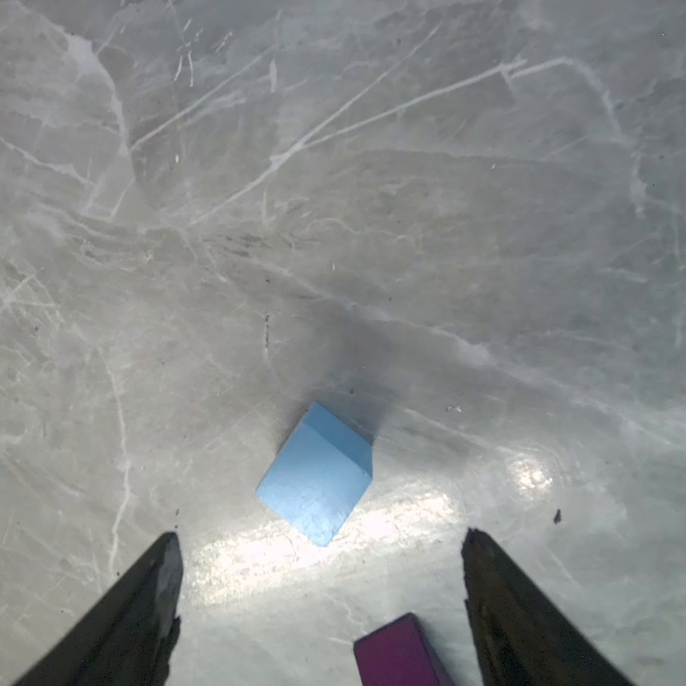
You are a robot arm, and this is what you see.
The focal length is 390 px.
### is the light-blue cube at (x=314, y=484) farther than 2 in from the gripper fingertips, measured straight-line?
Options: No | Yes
No

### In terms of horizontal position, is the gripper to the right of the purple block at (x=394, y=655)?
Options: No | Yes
No

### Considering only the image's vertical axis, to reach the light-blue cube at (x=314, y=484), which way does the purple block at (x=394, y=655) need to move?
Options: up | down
up

